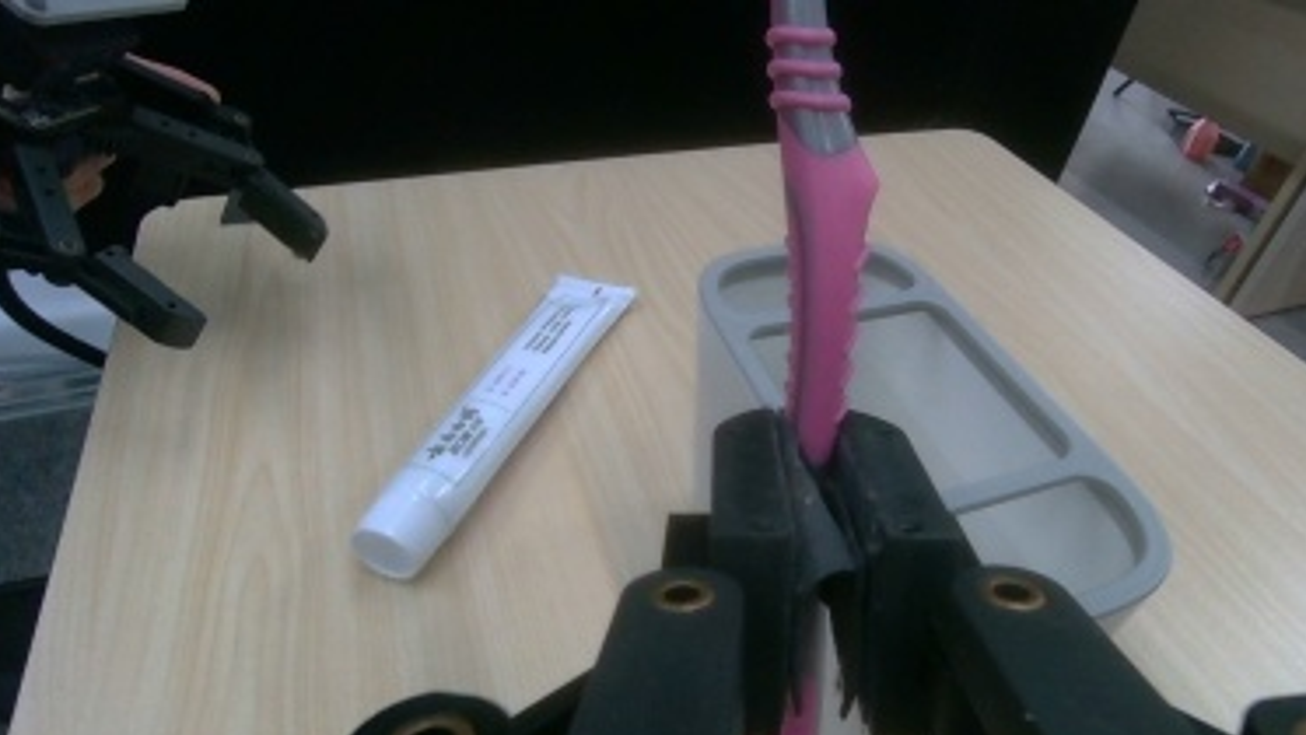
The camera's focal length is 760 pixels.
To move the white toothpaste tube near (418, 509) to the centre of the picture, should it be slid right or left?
Right
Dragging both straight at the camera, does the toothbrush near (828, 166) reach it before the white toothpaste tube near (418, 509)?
Yes
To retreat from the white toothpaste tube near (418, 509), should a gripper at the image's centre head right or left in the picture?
Right
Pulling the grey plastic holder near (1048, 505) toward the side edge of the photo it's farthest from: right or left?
Left
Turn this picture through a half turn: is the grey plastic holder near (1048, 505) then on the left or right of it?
Left
